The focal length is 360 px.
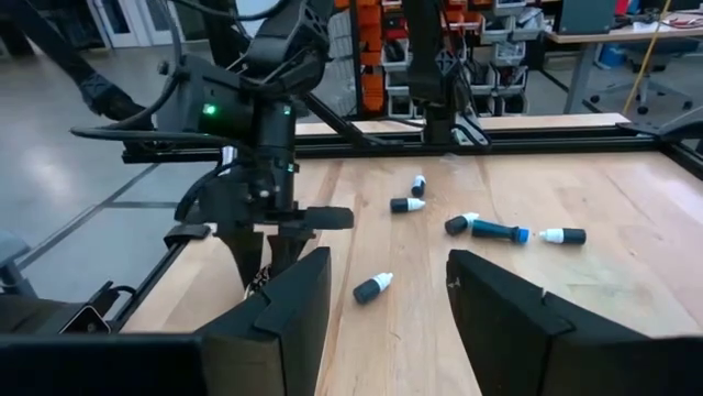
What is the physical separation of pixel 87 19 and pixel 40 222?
4314 mm

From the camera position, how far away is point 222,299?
15.47 inches

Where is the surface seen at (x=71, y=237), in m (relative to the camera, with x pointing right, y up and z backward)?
(-1.591, -0.211, -1.985)

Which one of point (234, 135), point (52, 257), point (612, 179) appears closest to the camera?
point (234, 135)

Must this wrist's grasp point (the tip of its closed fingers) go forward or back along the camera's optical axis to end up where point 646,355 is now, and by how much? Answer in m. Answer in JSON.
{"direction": "back", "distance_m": 0.068}

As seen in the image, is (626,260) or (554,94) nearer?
(626,260)

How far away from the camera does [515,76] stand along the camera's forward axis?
2.002 metres

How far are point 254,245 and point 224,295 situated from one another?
7.7 centimetres

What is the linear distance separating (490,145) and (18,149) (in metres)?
4.256

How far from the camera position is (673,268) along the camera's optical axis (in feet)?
1.225

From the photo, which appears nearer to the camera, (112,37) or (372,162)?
(372,162)

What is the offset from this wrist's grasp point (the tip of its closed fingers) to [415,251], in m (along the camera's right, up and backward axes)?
(0.065, -0.044, -0.325)

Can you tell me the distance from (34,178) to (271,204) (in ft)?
10.957

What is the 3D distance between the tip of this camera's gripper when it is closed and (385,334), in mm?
254

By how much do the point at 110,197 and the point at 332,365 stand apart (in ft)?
8.434

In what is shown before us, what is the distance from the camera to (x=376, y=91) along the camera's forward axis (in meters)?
2.538

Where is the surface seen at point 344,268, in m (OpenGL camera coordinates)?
(-0.011, -0.081, -0.419)

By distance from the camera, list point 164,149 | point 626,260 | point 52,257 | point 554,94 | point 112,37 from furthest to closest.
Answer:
point 112,37, point 554,94, point 52,257, point 164,149, point 626,260

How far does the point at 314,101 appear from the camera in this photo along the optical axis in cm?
61.5

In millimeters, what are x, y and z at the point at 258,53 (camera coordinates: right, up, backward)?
(-94, 144, -350)

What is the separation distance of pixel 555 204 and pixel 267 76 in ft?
1.349

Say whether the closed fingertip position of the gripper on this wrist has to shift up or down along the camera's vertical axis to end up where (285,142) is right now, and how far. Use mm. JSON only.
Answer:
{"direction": "up", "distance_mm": 74}

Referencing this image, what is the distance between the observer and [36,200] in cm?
239.4

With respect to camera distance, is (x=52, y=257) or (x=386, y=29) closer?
(x=52, y=257)

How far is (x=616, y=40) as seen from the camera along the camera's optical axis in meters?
1.759

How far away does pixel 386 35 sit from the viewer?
2212 mm

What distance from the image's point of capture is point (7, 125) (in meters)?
3.772
